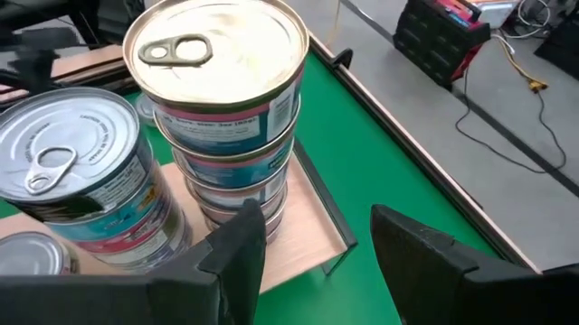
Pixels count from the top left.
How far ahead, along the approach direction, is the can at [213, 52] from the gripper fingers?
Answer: ~2.2 in
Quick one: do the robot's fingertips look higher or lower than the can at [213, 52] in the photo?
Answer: Lower
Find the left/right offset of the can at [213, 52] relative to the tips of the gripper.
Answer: Left by 1.9 in
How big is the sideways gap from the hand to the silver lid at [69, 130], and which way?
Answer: Left by 5.9 in
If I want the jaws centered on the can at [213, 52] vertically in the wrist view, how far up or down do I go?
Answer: Up by 2.2 in
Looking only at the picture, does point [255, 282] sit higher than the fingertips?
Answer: No
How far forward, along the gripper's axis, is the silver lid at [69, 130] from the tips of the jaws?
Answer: ~3.1 in
